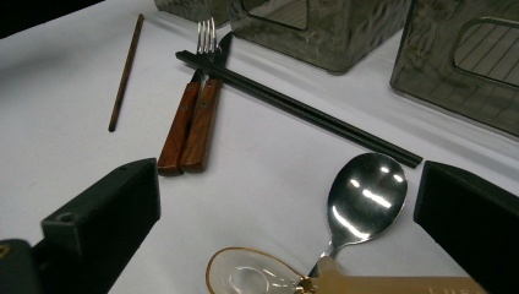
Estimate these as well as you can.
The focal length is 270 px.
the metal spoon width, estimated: 3.5 cm
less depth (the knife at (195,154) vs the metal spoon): The metal spoon
